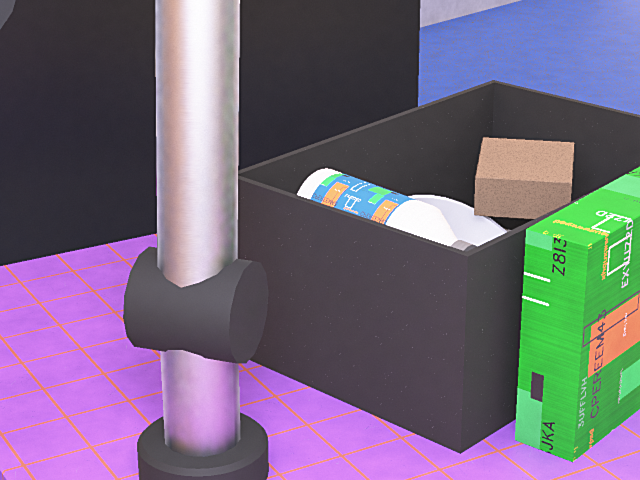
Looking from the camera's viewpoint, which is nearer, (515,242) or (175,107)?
(175,107)

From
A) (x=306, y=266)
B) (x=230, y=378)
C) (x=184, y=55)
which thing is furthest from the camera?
(x=306, y=266)

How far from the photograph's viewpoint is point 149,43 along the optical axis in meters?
1.782

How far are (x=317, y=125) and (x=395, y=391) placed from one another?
799 millimetres

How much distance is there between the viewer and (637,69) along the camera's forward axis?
5.357m

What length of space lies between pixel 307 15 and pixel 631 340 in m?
0.832

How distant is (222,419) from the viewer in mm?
1090

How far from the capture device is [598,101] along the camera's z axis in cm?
500.5

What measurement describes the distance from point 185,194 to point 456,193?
0.541m

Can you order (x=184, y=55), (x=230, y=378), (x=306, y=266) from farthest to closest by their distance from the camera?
1. (x=306, y=266)
2. (x=230, y=378)
3. (x=184, y=55)

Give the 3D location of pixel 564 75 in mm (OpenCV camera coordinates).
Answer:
(878, -590, 5291)

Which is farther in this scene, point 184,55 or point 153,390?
point 153,390

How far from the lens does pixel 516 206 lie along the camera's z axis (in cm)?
133.4

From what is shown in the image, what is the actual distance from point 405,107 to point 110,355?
797 mm

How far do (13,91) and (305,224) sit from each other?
0.633 m

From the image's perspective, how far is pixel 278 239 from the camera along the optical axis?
1.239 meters

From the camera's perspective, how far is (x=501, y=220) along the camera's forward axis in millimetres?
1556

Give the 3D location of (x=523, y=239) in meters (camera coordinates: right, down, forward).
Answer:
(0.159, 0.000, 1.149)

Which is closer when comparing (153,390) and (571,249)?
(571,249)

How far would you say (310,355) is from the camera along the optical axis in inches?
49.37

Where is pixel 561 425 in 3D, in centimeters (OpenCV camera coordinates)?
(18.8, 14.4, 114.6)

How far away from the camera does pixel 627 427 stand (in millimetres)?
1201

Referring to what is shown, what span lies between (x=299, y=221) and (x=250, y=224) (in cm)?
6.1
